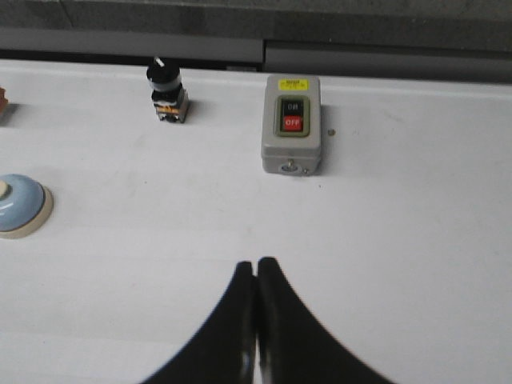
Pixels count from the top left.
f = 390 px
Q: Okay, and how long is the grey switch box? Roughly is fine.
A: Estimated 4 inches.
Q: Please work out how wide the grey switch box is. Roughly is fine.
A: I'd say 2 inches.
Q: Tell me how far into the scene the grey switch box sits, measured from the camera. Roughly is fine.
A: It's 15 inches away.
